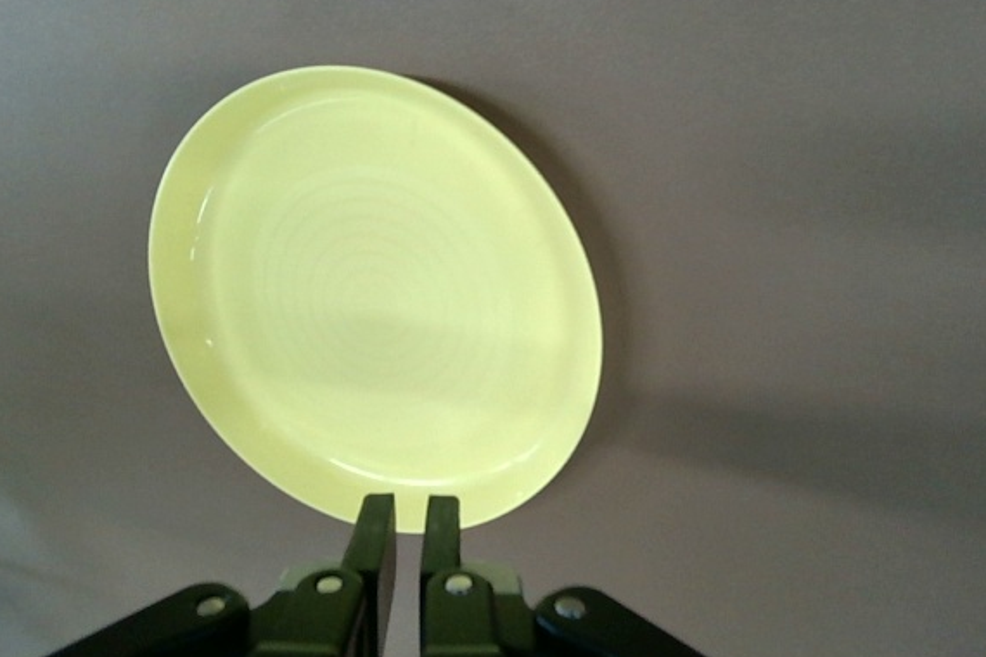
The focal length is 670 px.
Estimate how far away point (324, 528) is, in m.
0.316
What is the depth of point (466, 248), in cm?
23.7
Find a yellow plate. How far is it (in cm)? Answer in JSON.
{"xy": [374, 287], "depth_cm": 25.6}
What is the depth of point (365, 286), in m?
0.257
